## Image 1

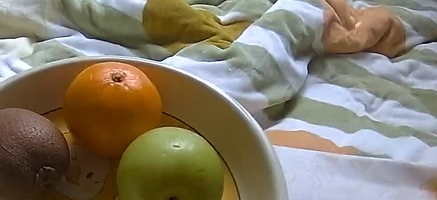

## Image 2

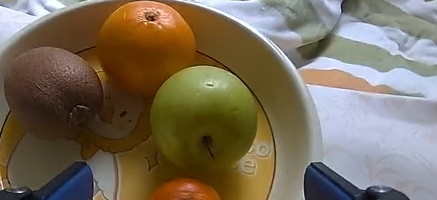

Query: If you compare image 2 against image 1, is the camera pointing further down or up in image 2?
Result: down
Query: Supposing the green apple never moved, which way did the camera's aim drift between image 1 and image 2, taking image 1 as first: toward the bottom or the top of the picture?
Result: the bottom
